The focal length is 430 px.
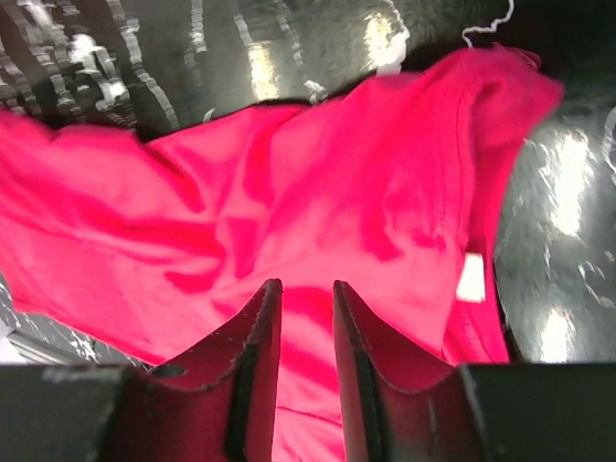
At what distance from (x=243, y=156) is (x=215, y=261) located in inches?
3.24

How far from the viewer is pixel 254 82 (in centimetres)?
21.2

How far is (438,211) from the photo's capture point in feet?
0.570

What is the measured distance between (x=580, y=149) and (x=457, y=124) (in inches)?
2.05

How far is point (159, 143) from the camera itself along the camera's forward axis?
0.859 feet

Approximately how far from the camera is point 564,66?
147mm

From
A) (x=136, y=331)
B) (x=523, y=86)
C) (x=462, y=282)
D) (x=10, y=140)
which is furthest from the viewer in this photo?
(x=136, y=331)

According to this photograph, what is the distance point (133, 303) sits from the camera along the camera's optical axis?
41.9cm

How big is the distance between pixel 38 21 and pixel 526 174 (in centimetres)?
29.0

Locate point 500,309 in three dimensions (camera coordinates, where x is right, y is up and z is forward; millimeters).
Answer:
(97, -39, 215)

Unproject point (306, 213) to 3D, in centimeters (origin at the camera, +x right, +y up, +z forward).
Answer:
(-0.1, 0.9, 21.1)

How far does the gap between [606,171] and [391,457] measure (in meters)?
0.148

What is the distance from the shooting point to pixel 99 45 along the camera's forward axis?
25.0 cm

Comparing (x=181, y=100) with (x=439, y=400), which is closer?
(x=439, y=400)

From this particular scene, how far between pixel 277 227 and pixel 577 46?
150 mm

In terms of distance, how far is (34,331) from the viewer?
2.144 ft

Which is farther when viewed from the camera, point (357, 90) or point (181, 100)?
point (181, 100)

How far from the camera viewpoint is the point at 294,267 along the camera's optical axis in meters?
0.236

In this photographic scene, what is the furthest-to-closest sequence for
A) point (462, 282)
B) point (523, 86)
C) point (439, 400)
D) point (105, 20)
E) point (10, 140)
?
point (10, 140) → point (105, 20) → point (462, 282) → point (523, 86) → point (439, 400)

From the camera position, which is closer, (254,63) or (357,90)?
(357,90)

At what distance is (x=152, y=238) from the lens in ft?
0.992

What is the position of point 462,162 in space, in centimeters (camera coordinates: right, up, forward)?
(5.5, 2.5, 15.5)

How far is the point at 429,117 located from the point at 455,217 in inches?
1.68
